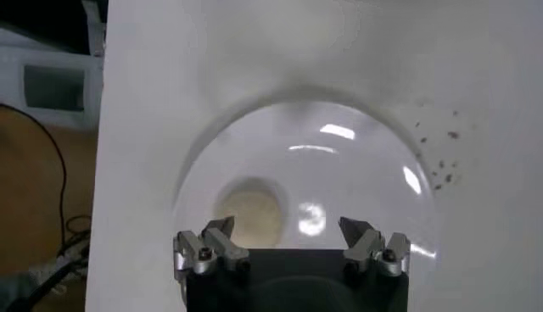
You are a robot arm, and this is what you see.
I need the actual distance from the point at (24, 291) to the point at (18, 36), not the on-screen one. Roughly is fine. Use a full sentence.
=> The actual distance between the point at (24, 291) and the point at (18, 36) is close to 78 cm.
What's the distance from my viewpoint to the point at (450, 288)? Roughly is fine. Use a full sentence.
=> By my estimate, the point at (450, 288) is 37 cm from the camera.
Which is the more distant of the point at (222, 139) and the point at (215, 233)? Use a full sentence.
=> Of the point at (222, 139) and the point at (215, 233), the more remote from the camera is the point at (222, 139).
